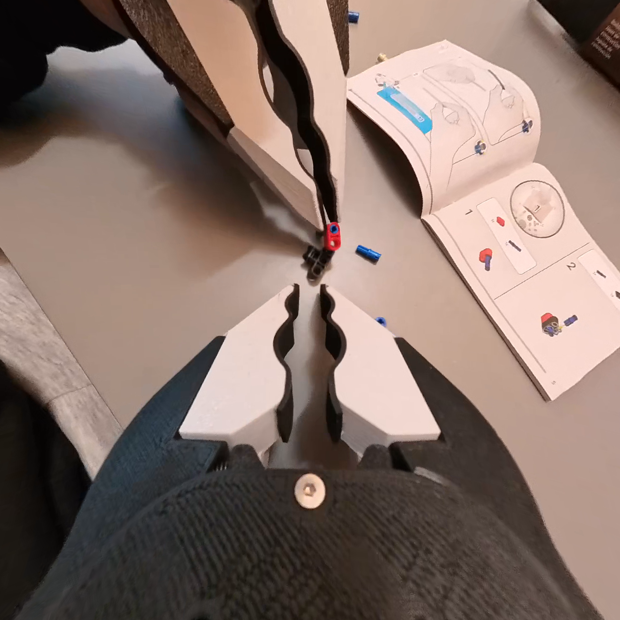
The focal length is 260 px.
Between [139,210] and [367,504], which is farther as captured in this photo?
[139,210]

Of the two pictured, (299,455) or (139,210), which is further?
(139,210)

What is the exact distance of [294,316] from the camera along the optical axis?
0.128 m

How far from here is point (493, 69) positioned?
18.5 centimetres

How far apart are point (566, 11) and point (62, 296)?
1.451ft

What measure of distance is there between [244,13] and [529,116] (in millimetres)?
191

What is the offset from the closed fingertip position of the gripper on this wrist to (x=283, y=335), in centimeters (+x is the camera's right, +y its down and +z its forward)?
(-1.0, 2.4, -5.3)

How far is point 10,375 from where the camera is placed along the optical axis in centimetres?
16.9

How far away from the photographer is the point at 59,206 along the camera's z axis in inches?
6.23

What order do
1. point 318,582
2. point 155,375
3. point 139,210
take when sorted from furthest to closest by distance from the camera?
1. point 139,210
2. point 155,375
3. point 318,582

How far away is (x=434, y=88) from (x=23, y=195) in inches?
10.83

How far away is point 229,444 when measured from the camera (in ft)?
0.204

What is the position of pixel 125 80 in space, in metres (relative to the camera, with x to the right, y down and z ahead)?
(-0.130, -0.161, 0.183)

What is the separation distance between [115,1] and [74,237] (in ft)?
0.384

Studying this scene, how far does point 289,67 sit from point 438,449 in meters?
0.157

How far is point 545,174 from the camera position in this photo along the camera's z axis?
189 millimetres

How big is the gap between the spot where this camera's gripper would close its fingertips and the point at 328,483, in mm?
113

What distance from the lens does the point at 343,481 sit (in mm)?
51

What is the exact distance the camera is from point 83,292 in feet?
0.483

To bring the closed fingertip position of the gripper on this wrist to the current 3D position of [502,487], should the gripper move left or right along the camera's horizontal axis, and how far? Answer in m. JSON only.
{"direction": "right", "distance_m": 0.040}

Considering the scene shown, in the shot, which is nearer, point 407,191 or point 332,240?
point 332,240

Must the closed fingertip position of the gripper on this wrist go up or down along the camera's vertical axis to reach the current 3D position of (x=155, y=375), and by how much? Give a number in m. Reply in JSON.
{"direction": "down", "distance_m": 0.050}

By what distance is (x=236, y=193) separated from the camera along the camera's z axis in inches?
6.73

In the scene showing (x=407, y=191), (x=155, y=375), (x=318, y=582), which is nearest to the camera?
(x=318, y=582)

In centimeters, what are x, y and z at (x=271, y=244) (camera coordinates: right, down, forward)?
(-2.5, -4.1, 16.5)

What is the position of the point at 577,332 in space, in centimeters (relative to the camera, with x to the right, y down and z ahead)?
(17.2, 1.5, 16.7)

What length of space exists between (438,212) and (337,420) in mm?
165
